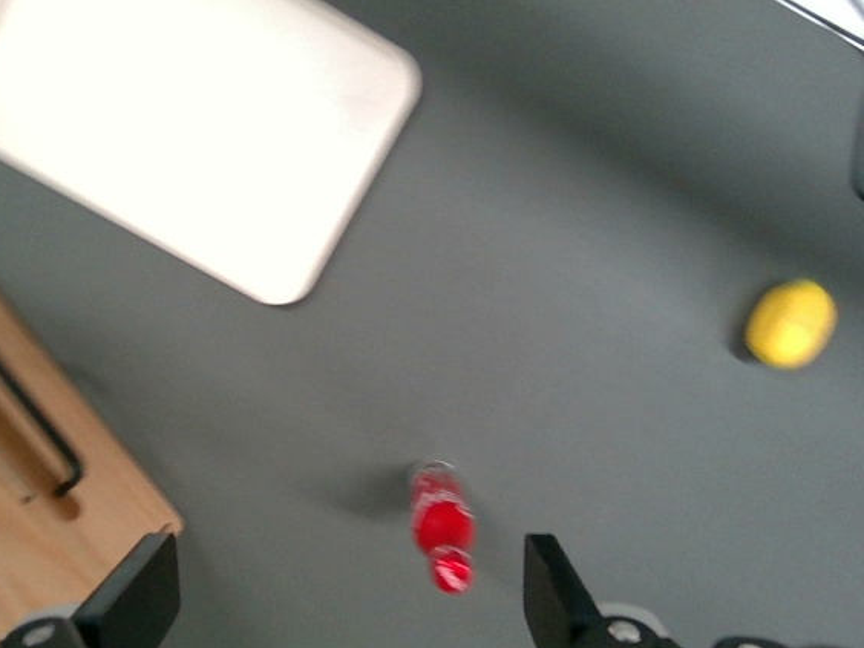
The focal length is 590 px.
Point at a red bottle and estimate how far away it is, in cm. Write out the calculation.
Location: (443, 526)
Endpoints: (412, 527), (473, 526)
Apparent size = sqrt((473 - 412)^2 + (527 - 526)^2) = 61 px
True size: about 5.2 cm
Depth = focal length * true size / apparent size = 590 * 5.2 / 61 = 50.3 cm
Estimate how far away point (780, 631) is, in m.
0.643
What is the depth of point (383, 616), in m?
0.637
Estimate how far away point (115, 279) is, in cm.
58.6
